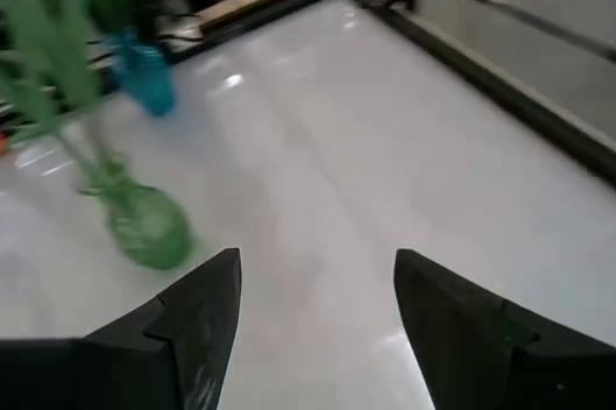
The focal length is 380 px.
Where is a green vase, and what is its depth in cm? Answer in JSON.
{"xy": [146, 217], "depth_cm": 36.5}
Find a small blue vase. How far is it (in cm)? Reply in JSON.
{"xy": [141, 66], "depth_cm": 54.8}
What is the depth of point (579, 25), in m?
1.789
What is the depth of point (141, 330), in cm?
6.2
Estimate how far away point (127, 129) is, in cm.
60.5
